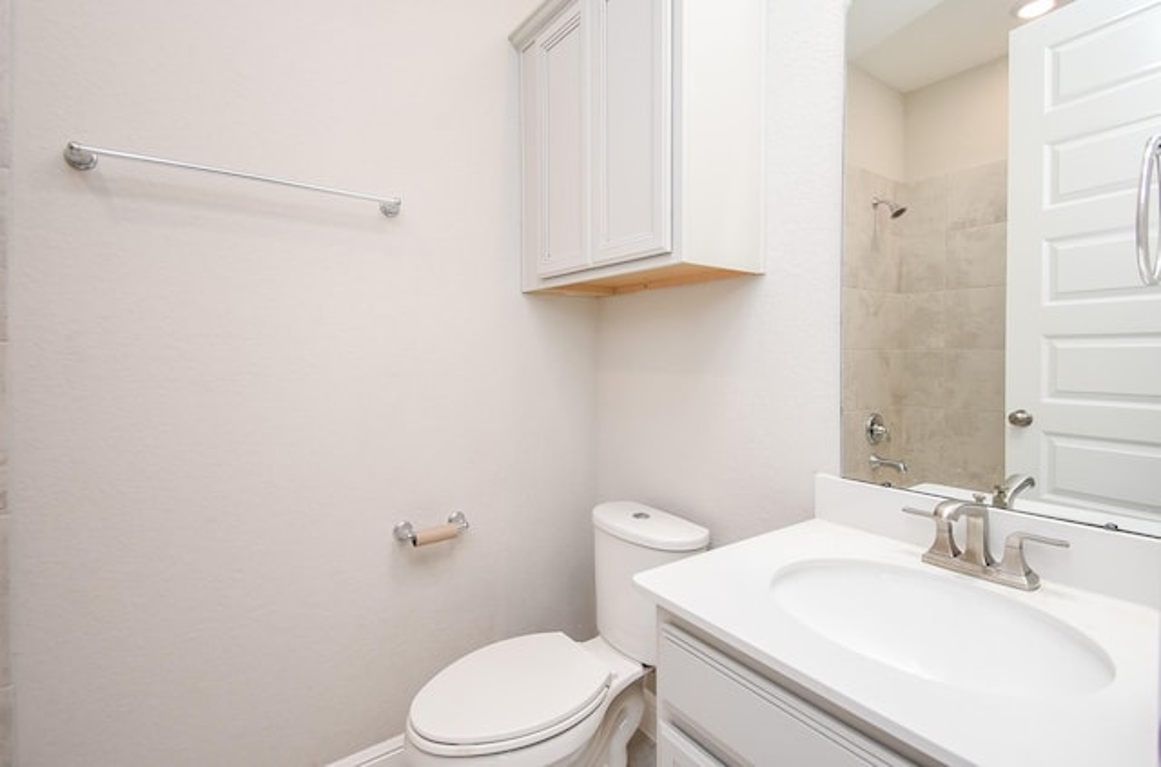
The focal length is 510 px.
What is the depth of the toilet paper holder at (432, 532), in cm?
145.0
